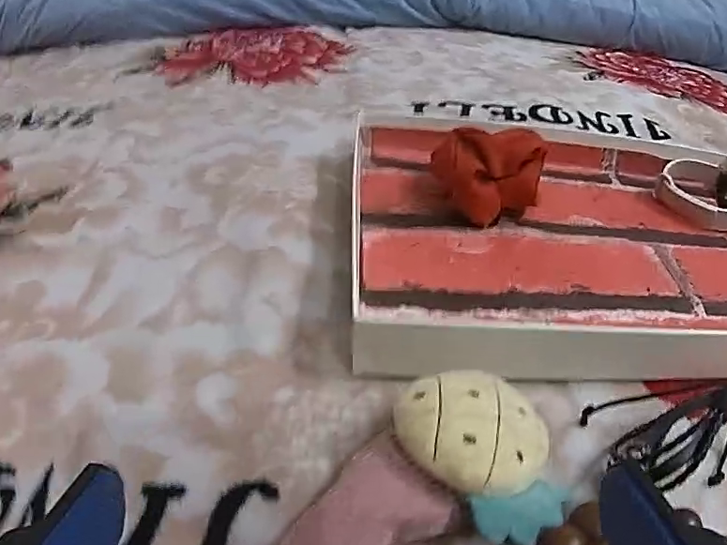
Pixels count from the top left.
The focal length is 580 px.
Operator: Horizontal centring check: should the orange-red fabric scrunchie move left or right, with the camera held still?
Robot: left
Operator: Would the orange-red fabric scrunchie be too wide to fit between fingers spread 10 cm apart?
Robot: no
